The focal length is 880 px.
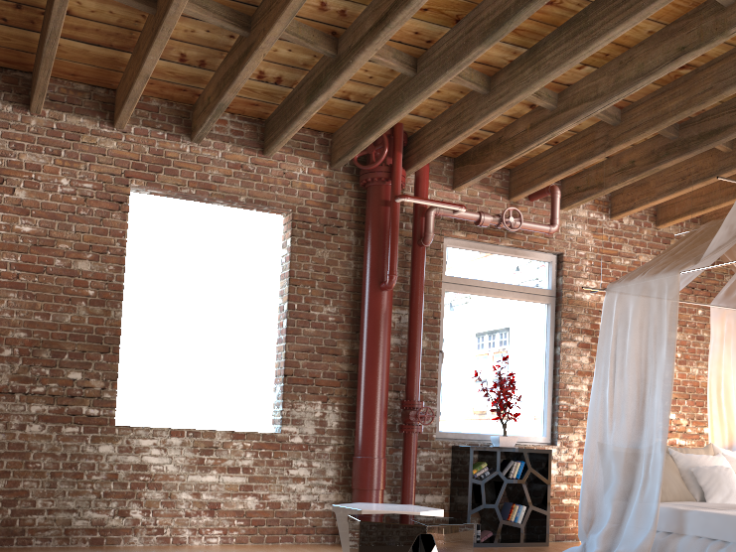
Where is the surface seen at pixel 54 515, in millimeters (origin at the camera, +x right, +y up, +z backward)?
(-2228, -1697, -6047)

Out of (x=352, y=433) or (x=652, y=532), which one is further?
(x=352, y=433)

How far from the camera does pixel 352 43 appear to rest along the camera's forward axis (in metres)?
5.70

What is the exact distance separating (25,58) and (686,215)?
19.5 feet

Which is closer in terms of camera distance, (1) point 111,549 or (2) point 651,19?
(2) point 651,19

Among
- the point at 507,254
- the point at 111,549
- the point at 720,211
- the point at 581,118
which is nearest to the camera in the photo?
the point at 111,549

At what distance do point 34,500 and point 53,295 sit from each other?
1.47 m

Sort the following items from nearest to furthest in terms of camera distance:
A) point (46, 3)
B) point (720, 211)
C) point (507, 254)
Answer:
point (46, 3), point (507, 254), point (720, 211)

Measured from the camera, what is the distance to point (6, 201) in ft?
20.6

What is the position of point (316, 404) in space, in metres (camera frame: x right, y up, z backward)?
(-0.42, -1.04, -7.03)

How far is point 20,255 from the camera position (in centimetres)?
625

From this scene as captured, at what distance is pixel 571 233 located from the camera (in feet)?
27.6

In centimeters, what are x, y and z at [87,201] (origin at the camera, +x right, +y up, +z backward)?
(-206, 54, -652)

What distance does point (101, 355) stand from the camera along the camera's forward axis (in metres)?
6.38

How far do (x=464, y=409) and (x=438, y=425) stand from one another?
31 centimetres

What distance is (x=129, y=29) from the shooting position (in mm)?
5858

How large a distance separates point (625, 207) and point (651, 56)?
283 centimetres

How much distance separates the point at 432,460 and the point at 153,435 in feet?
7.89

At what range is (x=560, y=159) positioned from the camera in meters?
7.50

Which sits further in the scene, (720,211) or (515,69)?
(720,211)

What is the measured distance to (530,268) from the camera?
8253mm

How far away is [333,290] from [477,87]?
199 centimetres

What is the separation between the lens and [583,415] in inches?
321
